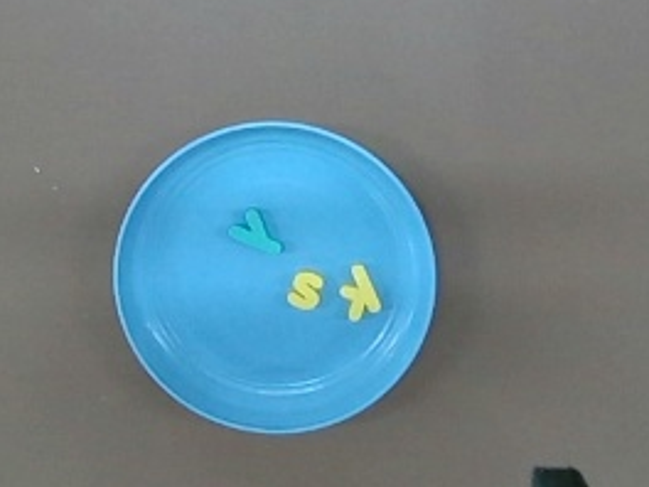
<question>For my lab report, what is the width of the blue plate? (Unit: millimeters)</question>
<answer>~197mm</answer>
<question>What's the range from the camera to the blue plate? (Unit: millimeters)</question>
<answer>~602mm</answer>
